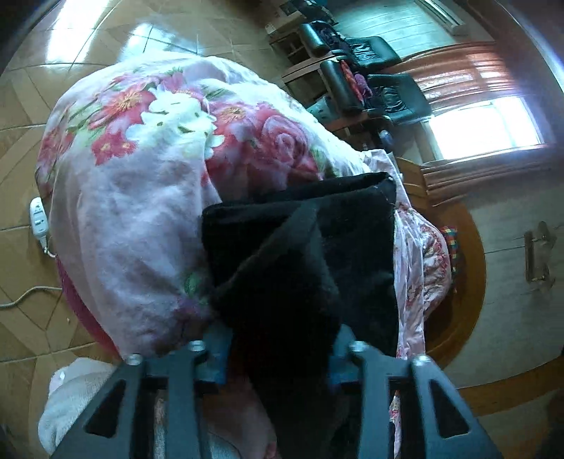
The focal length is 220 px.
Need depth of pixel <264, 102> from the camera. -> 133 mm
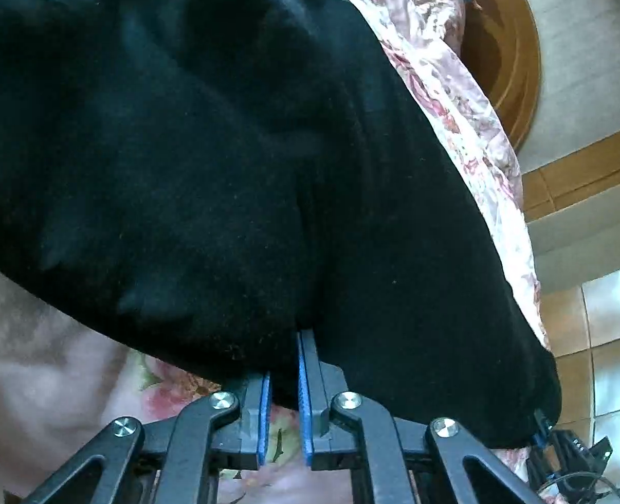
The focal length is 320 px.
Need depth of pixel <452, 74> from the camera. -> 602 mm
